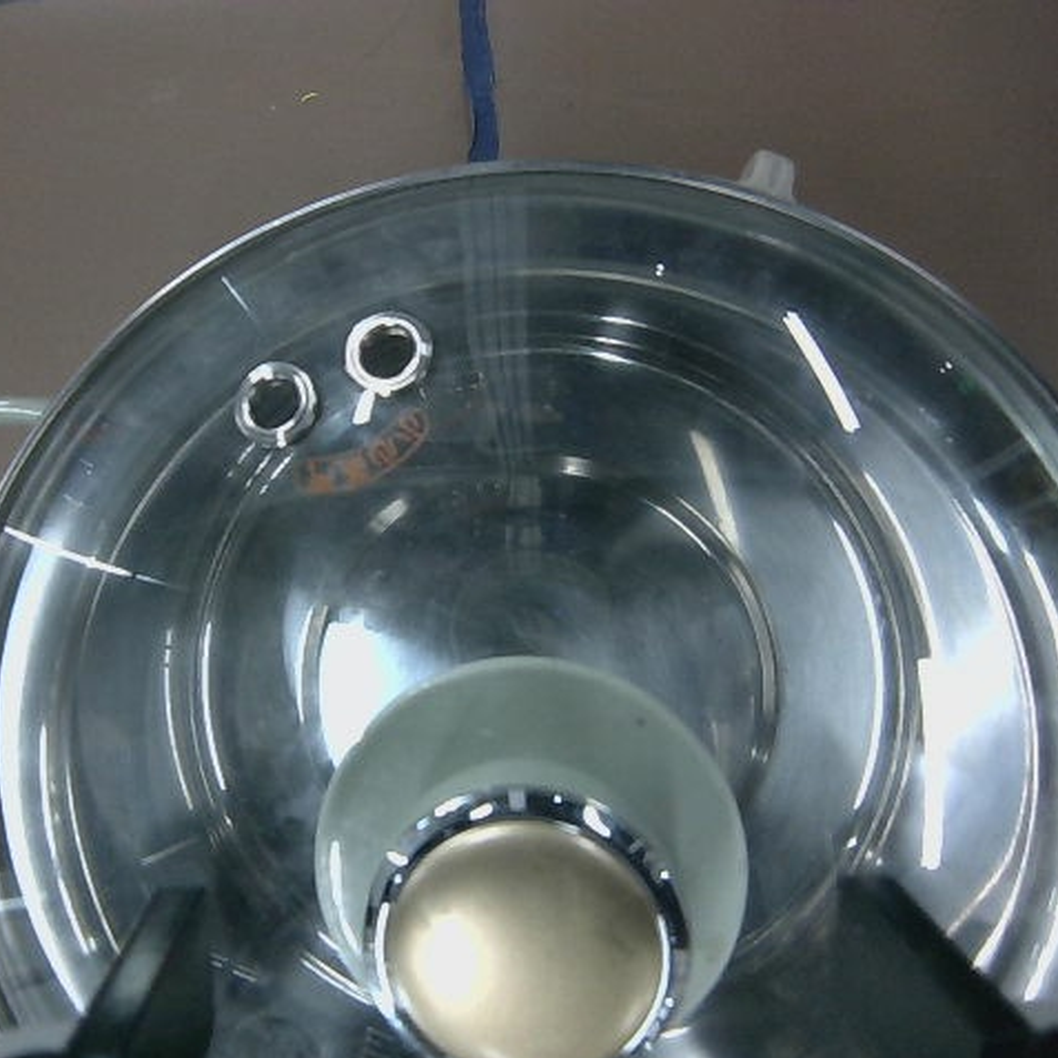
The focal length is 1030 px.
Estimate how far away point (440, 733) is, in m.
0.158
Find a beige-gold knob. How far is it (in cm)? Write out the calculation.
Position in the image: (526, 948)
Edge pixels: (382, 941), (666, 941)
Size in pixels = 666 - 382 = 284 px
Physical size ≈ 3.9 cm
Depth = focal length × physical size / size in pixels = 1030 × 3.9 / 284 = 14.1 cm
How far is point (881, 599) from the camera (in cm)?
23.0
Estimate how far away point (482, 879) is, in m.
0.139
